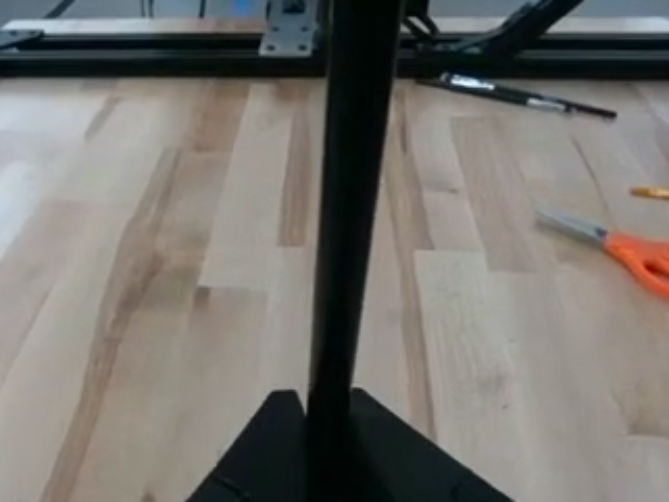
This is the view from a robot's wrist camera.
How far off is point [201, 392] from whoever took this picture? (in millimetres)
Around 332 mm.

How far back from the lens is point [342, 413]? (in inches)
Around 3.6 in.

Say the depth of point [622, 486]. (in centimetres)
Around 30.1 cm.

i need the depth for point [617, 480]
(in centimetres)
Around 30.4 cm.

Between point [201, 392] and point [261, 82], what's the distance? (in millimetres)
Around 399 mm.

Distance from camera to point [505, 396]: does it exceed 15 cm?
Yes.

